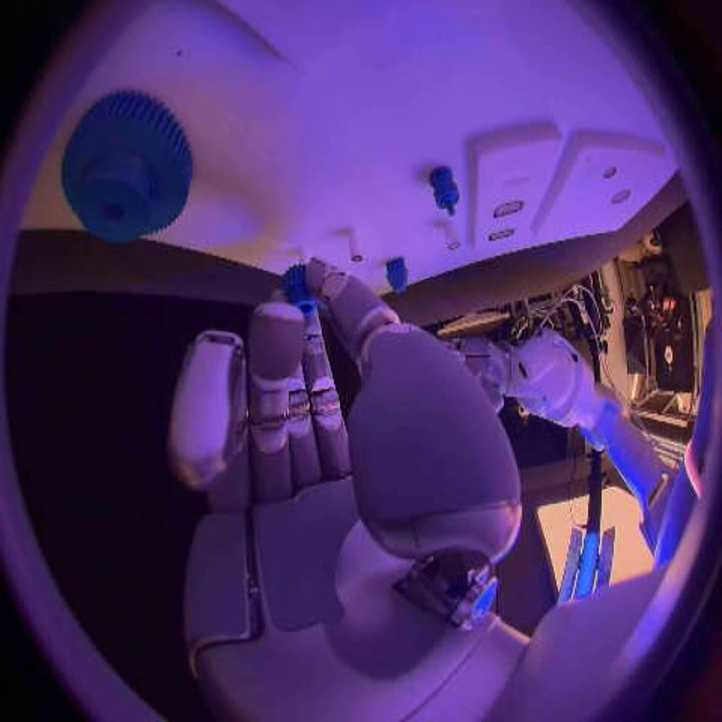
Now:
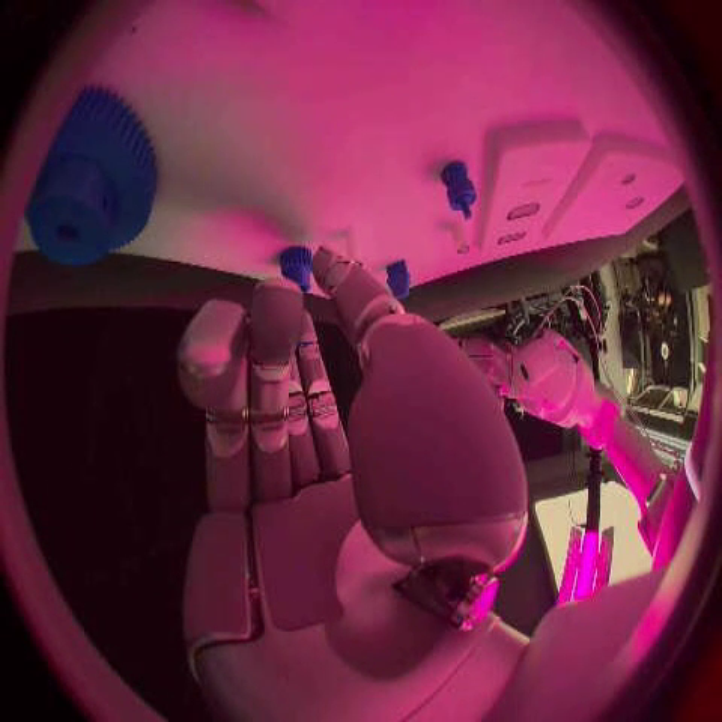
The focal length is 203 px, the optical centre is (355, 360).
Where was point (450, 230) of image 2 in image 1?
[442, 229]
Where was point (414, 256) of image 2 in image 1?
[411, 253]
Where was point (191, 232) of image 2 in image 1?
[211, 228]
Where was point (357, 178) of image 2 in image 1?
[354, 183]
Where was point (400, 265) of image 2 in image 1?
[399, 262]
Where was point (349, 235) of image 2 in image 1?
[351, 233]
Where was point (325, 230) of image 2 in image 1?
[328, 230]
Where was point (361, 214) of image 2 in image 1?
[360, 215]
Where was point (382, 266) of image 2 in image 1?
[382, 263]
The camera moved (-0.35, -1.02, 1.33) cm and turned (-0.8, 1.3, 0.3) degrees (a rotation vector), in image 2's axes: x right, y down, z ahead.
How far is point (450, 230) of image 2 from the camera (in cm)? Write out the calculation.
Match in image 1: (442, 229)
Lens distortion: too large to triangulate
Depth by eye ≈ 12.5 cm
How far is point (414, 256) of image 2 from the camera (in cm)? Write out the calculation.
Match in image 1: (411, 253)
Lens distortion: too large to triangulate
Depth by eye ≈ 15.9 cm
